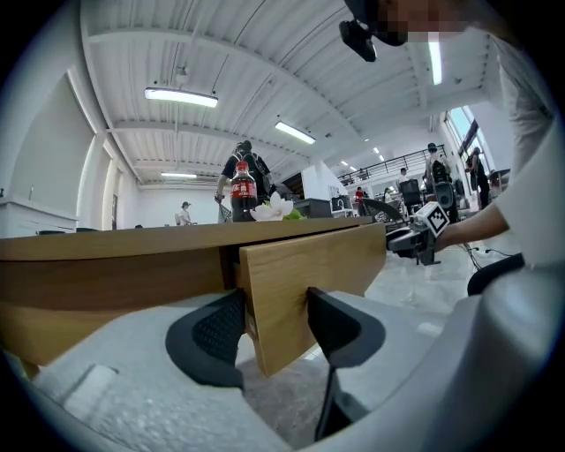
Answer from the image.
The point at 332,133 is at a depth of 3.1 m.
Between the point at 390,257 and the point at 348,134, the object deeper in the scene is the point at 348,134.
The point at 267,124 lies at roughly 2.7 m from the camera.
The estimated depth of the point at 269,128 from the camera is 2.9 m.
Subtracting the depth of the point at 297,124 from that of the point at 328,152 gives 1.1 m.
